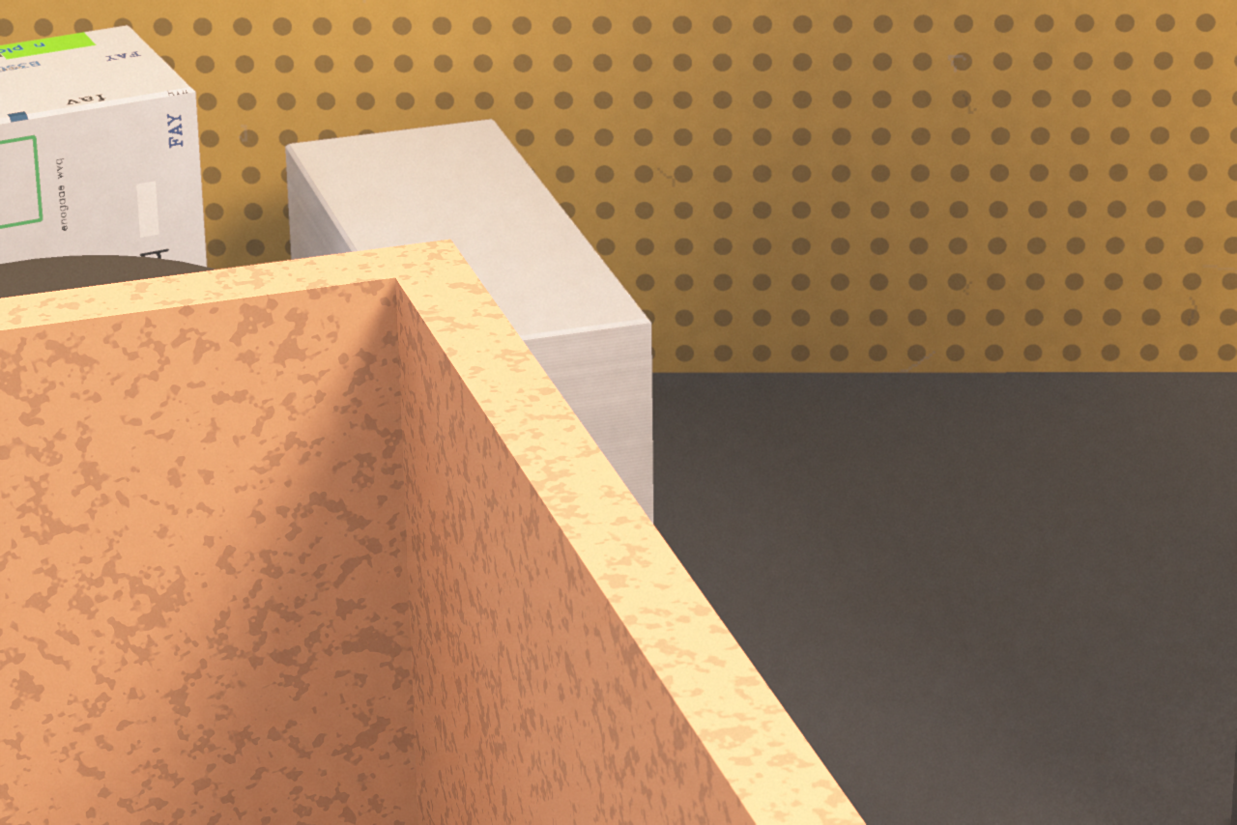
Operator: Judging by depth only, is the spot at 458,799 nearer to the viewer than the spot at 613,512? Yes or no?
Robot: no
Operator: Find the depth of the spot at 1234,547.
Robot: In this image, the depth of the spot at 1234,547 is roughly 759 millimetres.
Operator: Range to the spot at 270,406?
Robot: In this image, the depth of the spot at 270,406 is roughly 456 millimetres.
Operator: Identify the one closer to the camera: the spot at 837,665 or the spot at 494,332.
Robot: Between the spot at 837,665 and the spot at 494,332, the one more in the foreground is the spot at 494,332.
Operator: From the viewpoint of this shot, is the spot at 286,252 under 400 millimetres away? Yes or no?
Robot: no
